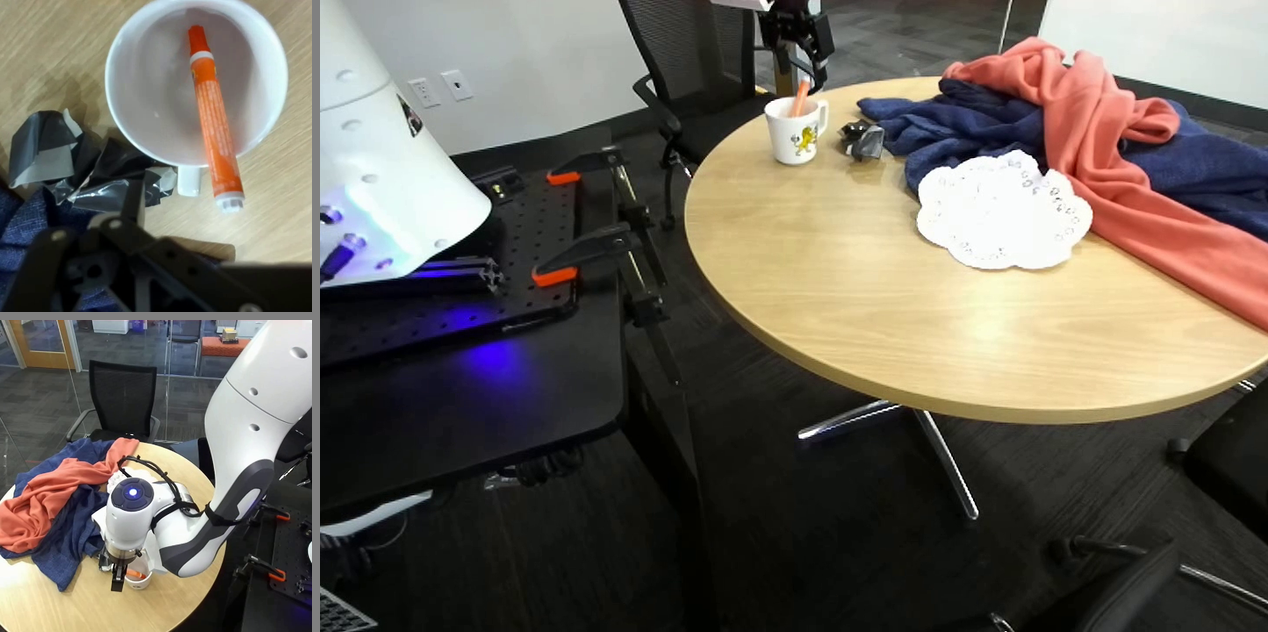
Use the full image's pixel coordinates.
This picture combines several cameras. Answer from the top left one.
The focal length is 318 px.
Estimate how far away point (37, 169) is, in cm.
22.7
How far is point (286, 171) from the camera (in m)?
0.288
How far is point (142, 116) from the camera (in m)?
0.180
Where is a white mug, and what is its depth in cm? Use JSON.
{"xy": [164, 95], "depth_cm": 20.5}
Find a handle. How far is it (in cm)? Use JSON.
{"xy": [189, 181], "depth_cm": 19.2}
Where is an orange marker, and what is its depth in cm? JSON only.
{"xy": [214, 117], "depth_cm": 16.4}
